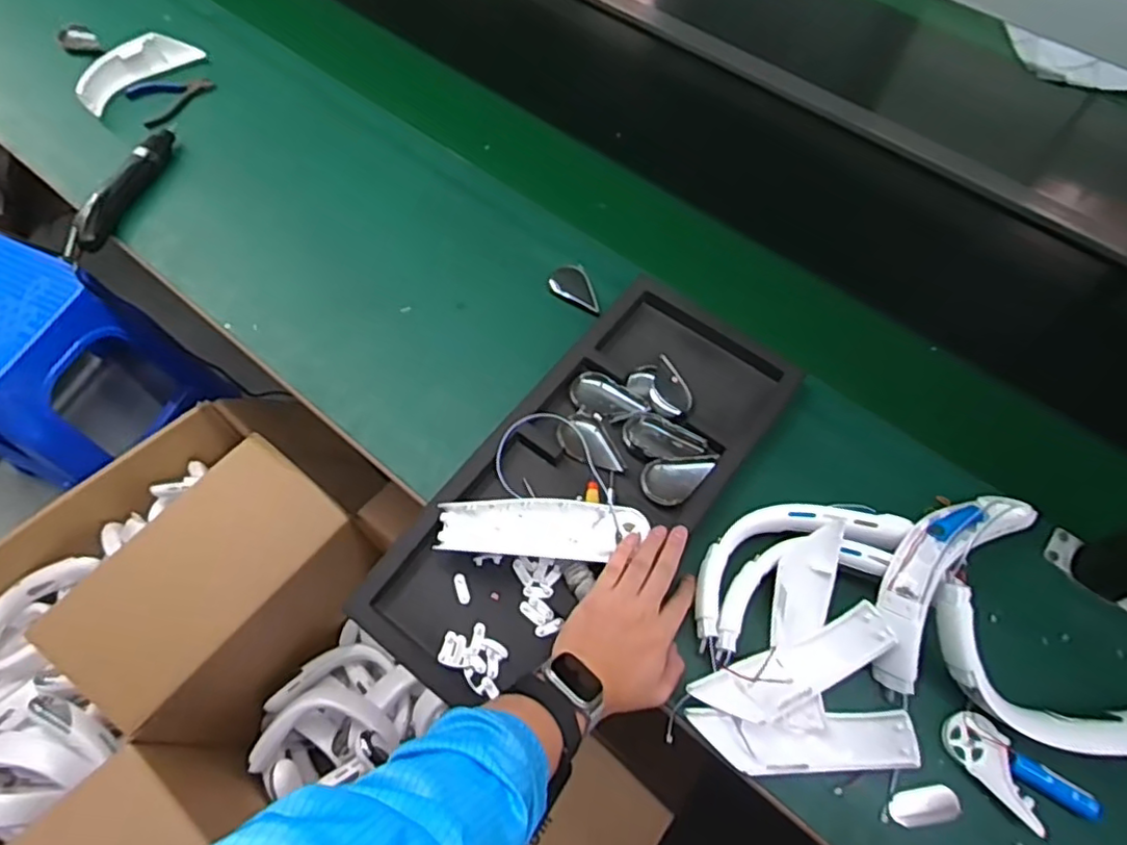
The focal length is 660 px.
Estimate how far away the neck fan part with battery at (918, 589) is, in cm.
59.9
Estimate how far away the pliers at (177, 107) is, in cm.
97.2
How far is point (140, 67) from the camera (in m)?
0.94
